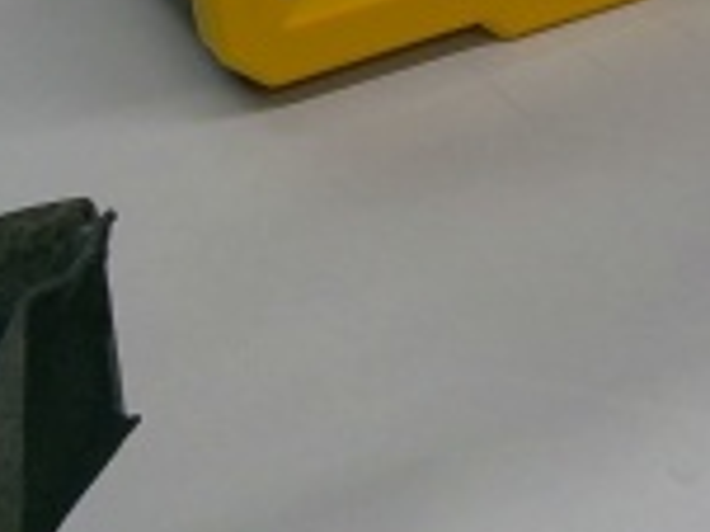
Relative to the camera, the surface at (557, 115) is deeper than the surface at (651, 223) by 3 cm.
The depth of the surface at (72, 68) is 29 cm.
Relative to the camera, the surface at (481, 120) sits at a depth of 25 cm.
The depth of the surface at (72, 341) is 9 cm.
